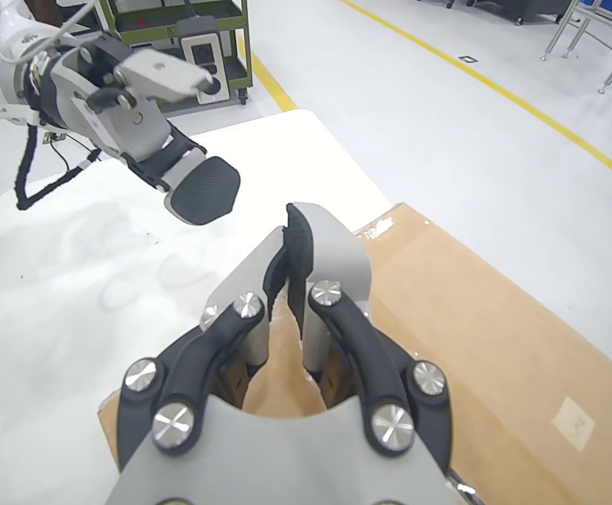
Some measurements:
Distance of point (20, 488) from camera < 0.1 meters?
nope
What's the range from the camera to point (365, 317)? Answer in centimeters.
Approximately 8.1 centimeters.
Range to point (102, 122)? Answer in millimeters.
About 166 millimeters.
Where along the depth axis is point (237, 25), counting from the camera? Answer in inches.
Looks like 48.4 inches.
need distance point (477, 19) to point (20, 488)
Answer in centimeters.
roughly 363.3 centimeters
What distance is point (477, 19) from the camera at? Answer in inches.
Looks like 92.2 inches.
